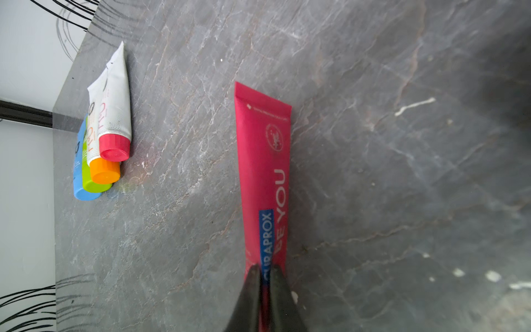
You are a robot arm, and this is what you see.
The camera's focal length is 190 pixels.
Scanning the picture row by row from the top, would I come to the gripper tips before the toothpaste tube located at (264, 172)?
Nope

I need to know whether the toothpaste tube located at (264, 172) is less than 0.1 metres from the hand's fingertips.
Yep

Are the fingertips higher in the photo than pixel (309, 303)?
Yep

